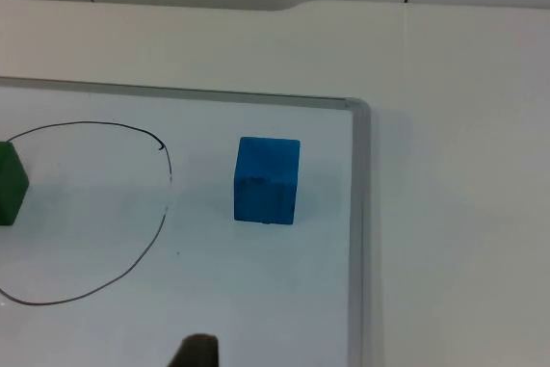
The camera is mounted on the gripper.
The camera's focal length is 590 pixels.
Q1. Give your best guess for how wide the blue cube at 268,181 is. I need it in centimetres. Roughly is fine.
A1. 5 centimetres

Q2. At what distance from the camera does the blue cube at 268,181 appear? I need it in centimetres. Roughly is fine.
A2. 44 centimetres

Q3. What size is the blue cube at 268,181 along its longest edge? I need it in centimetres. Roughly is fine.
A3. 7 centimetres

